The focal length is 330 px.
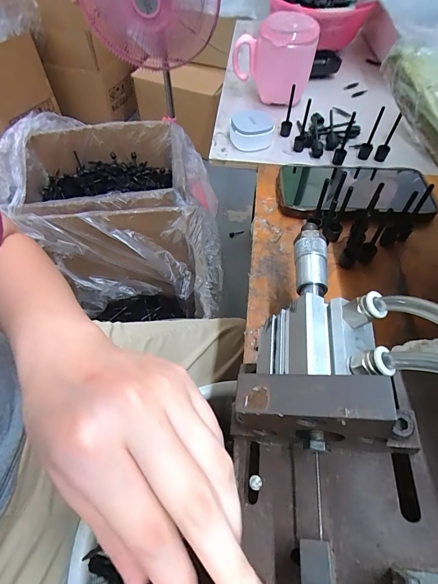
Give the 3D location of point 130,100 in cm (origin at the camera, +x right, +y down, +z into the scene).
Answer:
(-45.5, -98.2, 168.7)

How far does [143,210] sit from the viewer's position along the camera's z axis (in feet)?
2.43

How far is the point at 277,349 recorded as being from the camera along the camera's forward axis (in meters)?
0.21

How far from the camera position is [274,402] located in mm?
155

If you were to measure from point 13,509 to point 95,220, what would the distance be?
22.54 inches

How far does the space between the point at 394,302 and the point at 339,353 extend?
3.7cm

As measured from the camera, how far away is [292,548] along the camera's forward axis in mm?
177

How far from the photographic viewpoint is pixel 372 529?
171 mm

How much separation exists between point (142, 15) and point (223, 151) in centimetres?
63.7

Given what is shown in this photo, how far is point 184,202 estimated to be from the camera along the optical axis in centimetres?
80.6

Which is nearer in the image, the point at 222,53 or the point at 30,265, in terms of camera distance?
the point at 30,265

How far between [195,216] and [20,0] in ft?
4.39

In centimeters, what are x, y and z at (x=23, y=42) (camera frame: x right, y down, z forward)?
(-81.9, -104.6, 137.3)

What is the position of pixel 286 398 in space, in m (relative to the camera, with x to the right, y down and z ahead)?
(0.032, 0.050, 0.154)

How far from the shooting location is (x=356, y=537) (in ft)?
0.56

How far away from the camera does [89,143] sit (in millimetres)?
971

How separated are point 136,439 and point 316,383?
83 mm

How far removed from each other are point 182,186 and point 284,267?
56.6cm

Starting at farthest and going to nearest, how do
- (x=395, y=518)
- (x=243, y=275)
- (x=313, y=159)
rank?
(x=243, y=275)
(x=313, y=159)
(x=395, y=518)

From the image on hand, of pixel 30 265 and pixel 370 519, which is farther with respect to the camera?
pixel 30 265

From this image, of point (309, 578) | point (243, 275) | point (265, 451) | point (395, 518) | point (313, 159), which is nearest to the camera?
point (309, 578)

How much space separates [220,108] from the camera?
19.71 inches

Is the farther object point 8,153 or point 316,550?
point 8,153
